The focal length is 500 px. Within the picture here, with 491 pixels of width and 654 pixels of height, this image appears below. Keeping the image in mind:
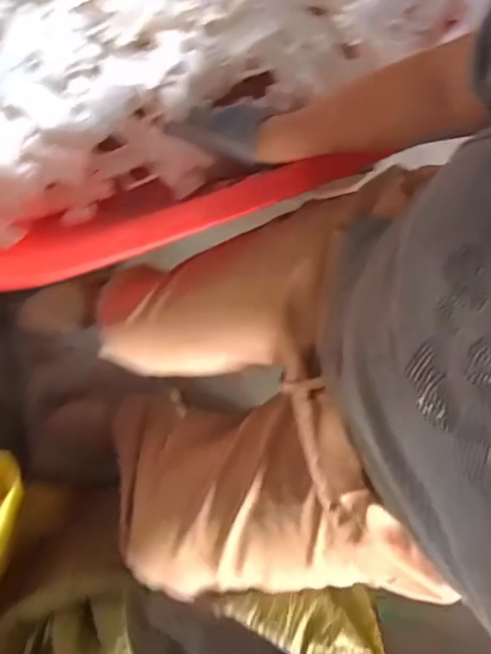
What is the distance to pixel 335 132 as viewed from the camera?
45.1 cm

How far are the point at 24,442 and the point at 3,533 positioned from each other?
31.2 centimetres

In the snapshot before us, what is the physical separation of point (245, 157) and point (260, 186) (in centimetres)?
4.4

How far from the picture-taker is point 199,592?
620 mm

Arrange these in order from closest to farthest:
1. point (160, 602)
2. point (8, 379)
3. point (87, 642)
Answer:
point (160, 602), point (87, 642), point (8, 379)

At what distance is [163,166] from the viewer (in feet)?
2.103

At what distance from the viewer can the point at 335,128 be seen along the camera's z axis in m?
0.449

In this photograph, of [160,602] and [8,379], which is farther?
[8,379]

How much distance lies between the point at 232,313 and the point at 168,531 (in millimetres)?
246

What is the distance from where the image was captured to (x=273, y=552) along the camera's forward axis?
0.583 metres

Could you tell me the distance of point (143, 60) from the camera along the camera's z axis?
1.884 feet

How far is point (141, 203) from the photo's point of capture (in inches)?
25.93

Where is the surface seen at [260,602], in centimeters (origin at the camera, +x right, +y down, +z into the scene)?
(1.4, 26.2, 63.0)

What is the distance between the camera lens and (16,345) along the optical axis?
97.8 centimetres

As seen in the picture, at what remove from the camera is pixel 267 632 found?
1.975 ft

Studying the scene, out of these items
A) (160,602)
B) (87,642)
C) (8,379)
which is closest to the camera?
(160,602)

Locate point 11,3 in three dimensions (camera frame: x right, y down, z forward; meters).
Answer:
(-0.296, -0.404, 0.530)

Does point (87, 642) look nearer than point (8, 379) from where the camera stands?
Yes

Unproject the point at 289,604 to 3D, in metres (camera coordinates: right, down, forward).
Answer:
(0.044, 0.259, 0.620)

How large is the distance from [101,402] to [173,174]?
0.558m

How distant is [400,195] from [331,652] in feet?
1.495

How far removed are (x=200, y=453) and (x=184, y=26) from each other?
0.553 meters
